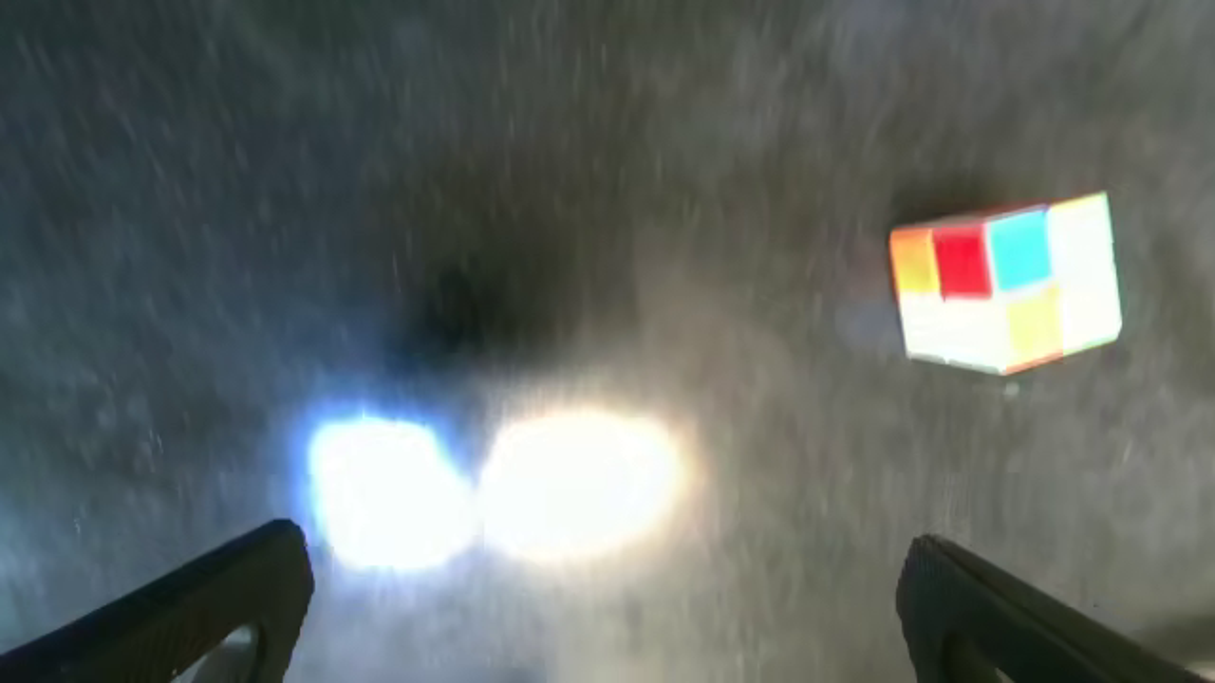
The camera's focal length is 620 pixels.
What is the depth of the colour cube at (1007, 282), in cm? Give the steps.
True span ≈ 5.5 cm
Edges: (996, 212), (1022, 369)
Span in the image = √((1022 − 996)² + (369 − 212)²) = 159 px
Depth = focal length × true span ÷ span in the image = 620 × 5.5 ÷ 159 = 21.4 cm
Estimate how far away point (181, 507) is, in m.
0.207
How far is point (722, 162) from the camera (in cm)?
23.4
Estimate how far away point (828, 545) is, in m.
0.257
